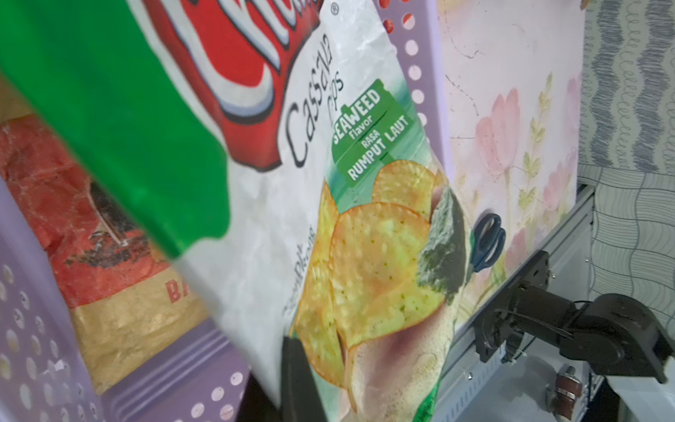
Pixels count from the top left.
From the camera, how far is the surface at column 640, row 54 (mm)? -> 596 mm
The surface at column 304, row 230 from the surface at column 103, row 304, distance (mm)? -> 116 mm
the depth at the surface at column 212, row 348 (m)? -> 0.244 m
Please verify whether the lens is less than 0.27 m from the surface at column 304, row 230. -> yes
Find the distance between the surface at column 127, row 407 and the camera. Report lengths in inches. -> 8.3 in
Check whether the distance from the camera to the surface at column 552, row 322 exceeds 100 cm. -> no
